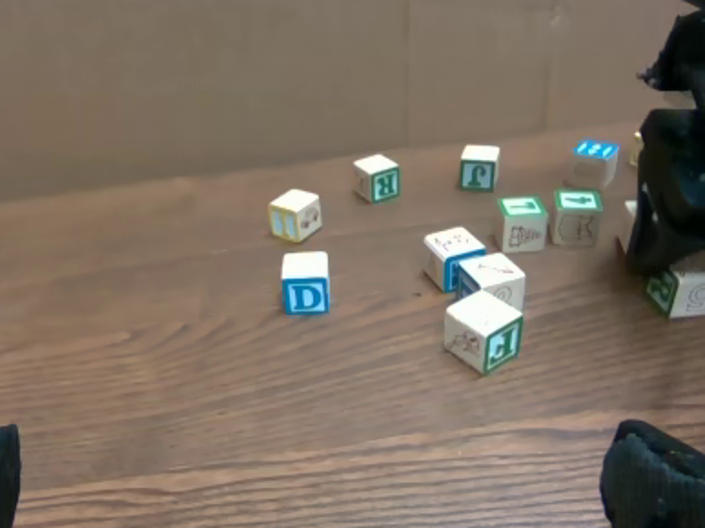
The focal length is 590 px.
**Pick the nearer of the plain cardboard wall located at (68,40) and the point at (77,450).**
The point at (77,450).

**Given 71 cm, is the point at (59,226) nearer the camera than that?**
Yes.

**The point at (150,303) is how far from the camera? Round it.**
Around 41 cm.

